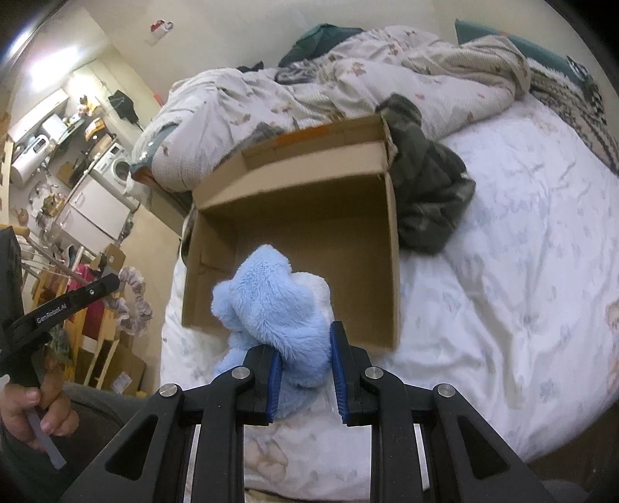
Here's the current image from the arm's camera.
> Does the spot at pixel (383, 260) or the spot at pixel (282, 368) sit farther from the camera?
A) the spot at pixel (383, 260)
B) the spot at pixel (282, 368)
A) the spot at pixel (383, 260)
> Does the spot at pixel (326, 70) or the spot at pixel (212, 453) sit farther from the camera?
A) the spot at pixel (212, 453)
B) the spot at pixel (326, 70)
B) the spot at pixel (326, 70)
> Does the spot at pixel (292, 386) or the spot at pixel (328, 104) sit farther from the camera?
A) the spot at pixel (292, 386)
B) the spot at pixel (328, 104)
B) the spot at pixel (328, 104)
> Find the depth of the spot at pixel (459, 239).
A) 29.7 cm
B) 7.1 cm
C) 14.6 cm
A) 29.7 cm
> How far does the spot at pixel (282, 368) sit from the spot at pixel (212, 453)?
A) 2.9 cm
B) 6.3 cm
B) 6.3 cm
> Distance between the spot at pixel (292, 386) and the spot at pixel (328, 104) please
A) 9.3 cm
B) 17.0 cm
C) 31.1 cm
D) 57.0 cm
D) 57.0 cm
